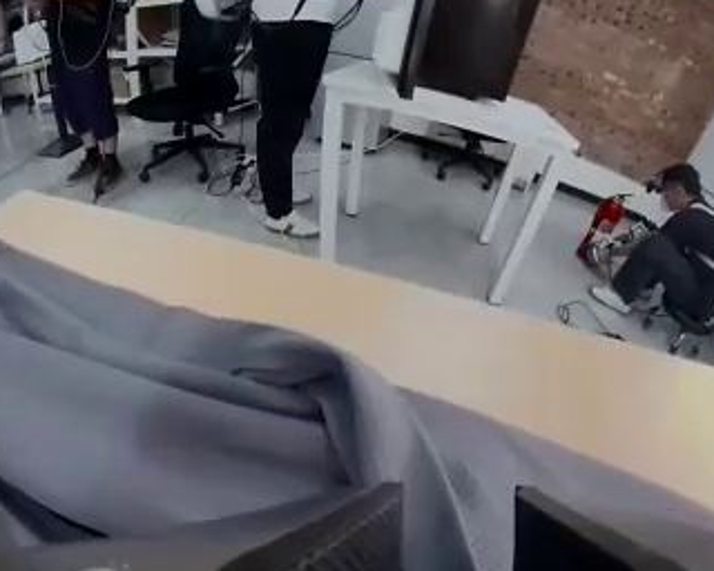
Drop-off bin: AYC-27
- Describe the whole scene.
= Rumpled grey fabric covers much of a pale wooden tabletop, with two dark gripper jaws at the bottom edge. Behind it are a white table holding a dark panel-like object, black office chairs and two people standing. On the right, a person in a dark cap sits low near a red fire extinguisher, in front of a brick-patterned wall.
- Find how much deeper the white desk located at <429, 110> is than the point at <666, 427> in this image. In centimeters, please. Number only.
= 76.2
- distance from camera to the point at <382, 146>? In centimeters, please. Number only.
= 263.6
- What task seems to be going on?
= The gripper seems to be handling or folding the grey fabric on the table.
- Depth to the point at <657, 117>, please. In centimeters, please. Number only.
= 187.7
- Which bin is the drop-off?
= The drop-off bin is AYC-27.
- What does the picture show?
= A gripper's view of grey fabric lying on a light wooden table, with people and office furniture in the room beyond.
